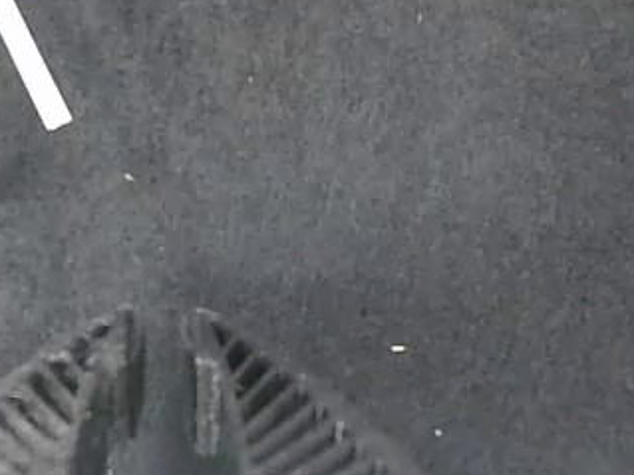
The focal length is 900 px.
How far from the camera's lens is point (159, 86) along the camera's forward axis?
0.150 m

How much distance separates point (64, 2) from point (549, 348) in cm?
10.1

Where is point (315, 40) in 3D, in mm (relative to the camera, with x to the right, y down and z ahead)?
(0, -33, 153)

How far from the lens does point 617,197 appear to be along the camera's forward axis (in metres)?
0.161

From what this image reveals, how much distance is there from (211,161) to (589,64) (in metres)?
0.067

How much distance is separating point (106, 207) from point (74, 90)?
0.020 metres

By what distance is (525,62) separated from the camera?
159 mm

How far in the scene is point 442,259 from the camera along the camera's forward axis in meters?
0.157

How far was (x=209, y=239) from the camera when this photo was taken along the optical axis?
150mm

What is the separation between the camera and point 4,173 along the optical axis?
0.145 meters

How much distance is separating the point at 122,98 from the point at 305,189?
0.113ft

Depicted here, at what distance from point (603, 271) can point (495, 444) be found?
0.115ft

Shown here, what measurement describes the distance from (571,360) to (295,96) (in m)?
0.065

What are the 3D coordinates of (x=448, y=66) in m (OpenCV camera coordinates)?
(0.022, -0.029, 0.157)

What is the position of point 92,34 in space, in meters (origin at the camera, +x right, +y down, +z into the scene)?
(-0.038, -0.034, 0.148)

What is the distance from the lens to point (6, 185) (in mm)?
145

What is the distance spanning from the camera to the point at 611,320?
0.530ft

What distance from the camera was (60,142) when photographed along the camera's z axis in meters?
0.147
